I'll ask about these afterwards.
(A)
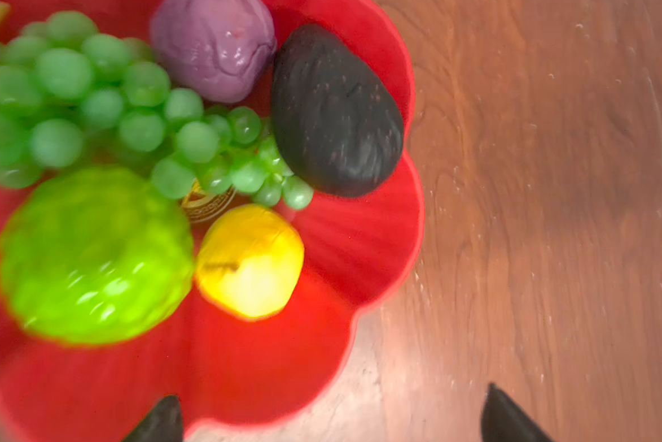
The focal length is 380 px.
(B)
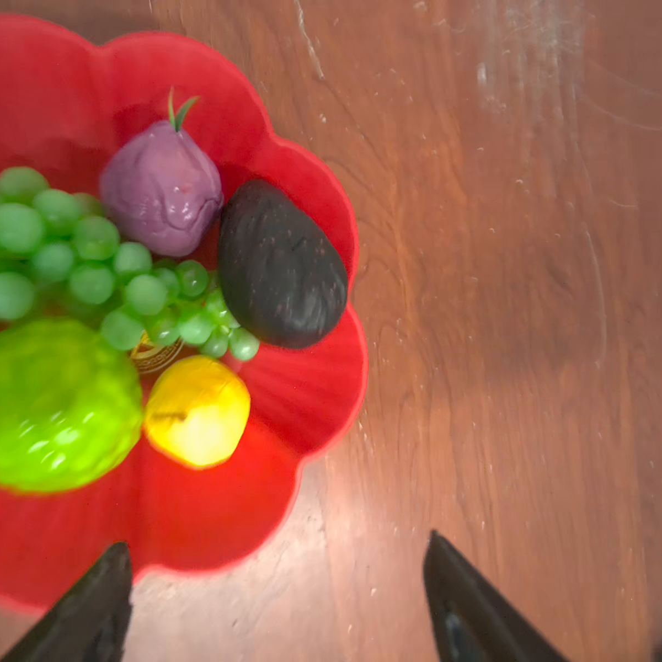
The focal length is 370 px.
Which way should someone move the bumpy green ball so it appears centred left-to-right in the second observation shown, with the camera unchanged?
right
